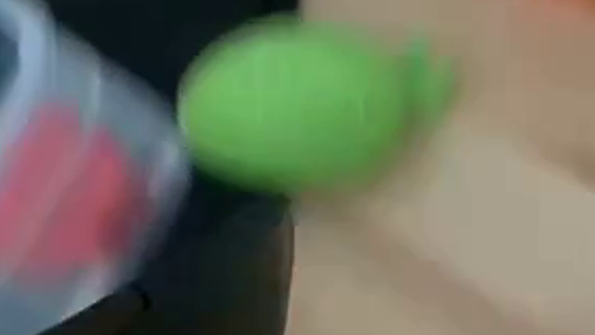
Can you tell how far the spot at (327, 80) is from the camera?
19.9 centimetres
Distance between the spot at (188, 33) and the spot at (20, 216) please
10.6 centimetres
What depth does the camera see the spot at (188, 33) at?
27.3 centimetres
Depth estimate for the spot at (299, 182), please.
21.3 centimetres
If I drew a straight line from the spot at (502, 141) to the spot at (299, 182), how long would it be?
6.3 centimetres
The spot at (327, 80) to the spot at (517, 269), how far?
7.7 centimetres
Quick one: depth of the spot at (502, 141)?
20.7 centimetres
